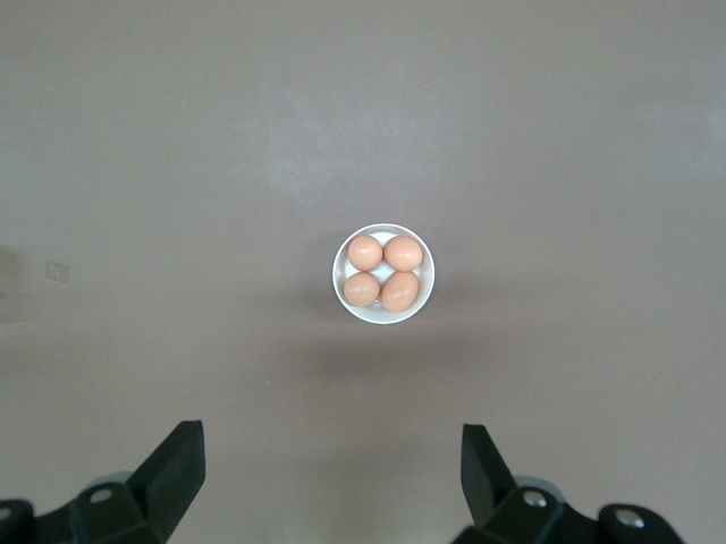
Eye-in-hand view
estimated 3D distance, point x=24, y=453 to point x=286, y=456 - 0.358 metres
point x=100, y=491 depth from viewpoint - 0.108 metres
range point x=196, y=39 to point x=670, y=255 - 0.653 metres
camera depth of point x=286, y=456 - 0.602 metres
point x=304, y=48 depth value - 0.522 metres
